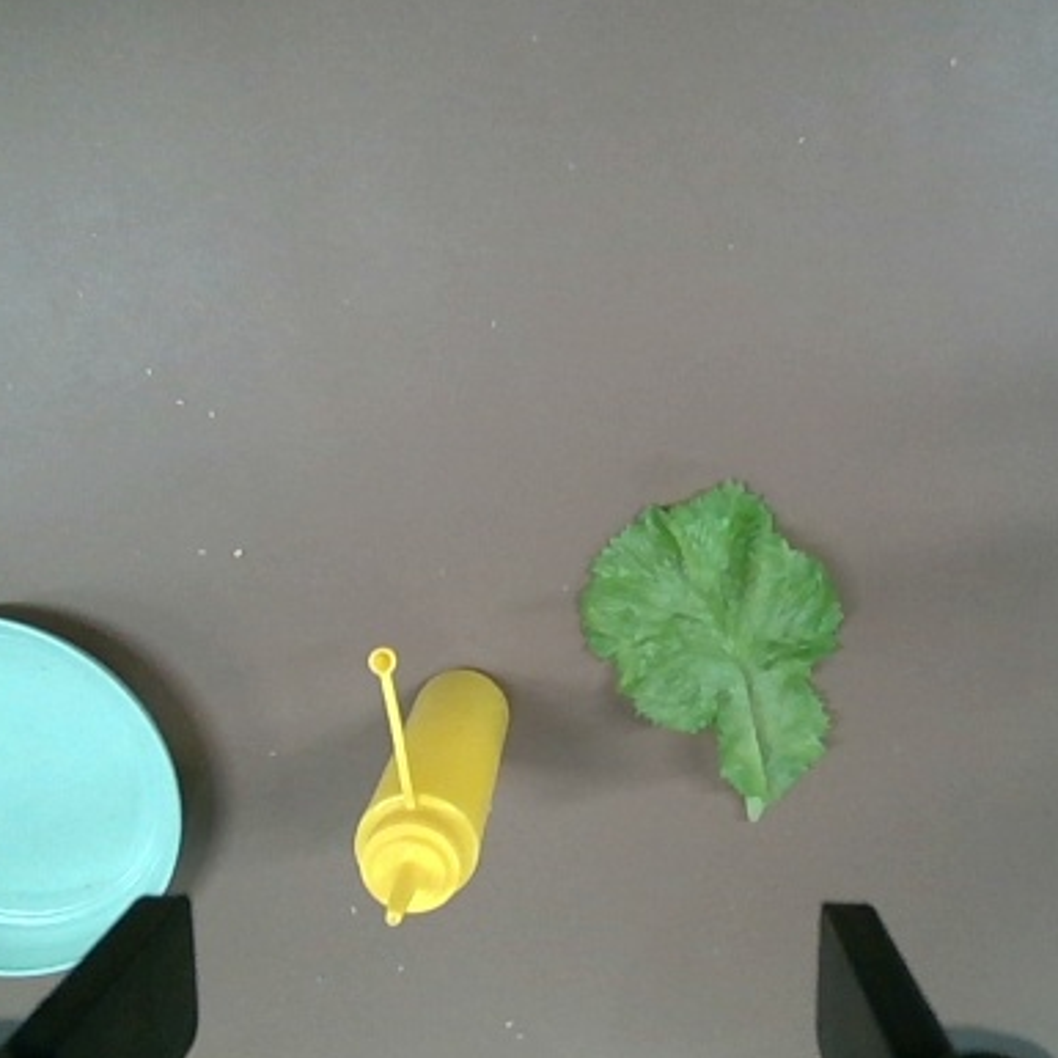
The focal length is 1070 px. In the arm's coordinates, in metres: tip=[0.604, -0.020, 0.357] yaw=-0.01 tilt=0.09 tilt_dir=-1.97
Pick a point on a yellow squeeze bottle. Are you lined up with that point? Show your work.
Yellow squeeze bottle: pixel (419, 839)
Spot straight below the gripper: (582, 516)
Offset right in the image ≈ -0.057 m
Offset up in the image ≈ -0.094 m
Image right, in the arm's axes = (cos(yaw), sin(yaw)) = (cos(-0.01), sin(-0.01)) = (1.000, -0.010)
Image up, in the arm's axes = (-sin(yaw), cos(yaw)) = (0.010, 1.000)
Move = offset right × image right + offset up × image up = -0.057 × (1.000, -0.010) + (-0.094) × (0.010, 1.000) = (-0.058, -0.093) m
New position = tip + move = (0.604, -0.020) + (-0.058, -0.093) = (0.546, -0.113) m
Distance to move = √((-0.058)² + (-0.093)²) = 0.110 m
Lined up (within 0.02 m)? 0.110 ≥ 0.02, so no
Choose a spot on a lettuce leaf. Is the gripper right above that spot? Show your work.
Lettuce leaf: pixel (710, 616)
Spot straight below the gripper: (582, 516)
Offset right in the image ≈ 0.060 m
Offset up in the image ≈ -0.047 m
Image right, in the arm's axes = (cos(yaw), sin(yaw)) = (cos(-0.01), sin(-0.01)) = (1.000, -0.010)
Image up, in the arm's axes = (-sin(yaw), cos(yaw)) = (0.010, 1.000)
Move = offset right × image right + offset up × image up = 0.060 × (1.000, -0.010) + (-0.047) × (0.010, 1.000) = (0.060, -0.048) m
New position = tip + move = (0.604, -0.020) + (0.060, -0.048) = (0.664, -0.068) m
Distance to move = √(0.060² + (-0.048)²) = 0.077 m
Lined up (within 0.02 m)? 0.077 ≥ 0.02, so no
